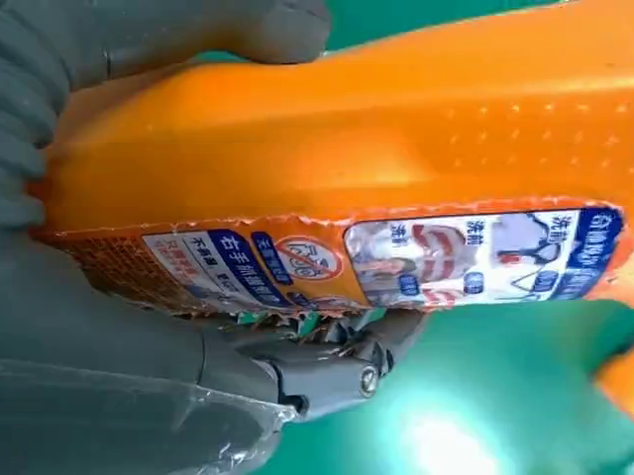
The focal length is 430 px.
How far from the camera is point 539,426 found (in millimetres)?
305

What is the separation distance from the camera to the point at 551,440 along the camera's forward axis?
31.8 cm

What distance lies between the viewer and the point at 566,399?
0.301m

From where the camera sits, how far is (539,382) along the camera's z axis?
28.3 cm

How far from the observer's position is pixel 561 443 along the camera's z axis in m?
0.325

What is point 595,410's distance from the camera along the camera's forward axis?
0.321 metres

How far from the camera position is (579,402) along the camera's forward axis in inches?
12.15

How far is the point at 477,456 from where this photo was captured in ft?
0.971

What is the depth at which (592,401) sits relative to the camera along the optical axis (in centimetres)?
31.4
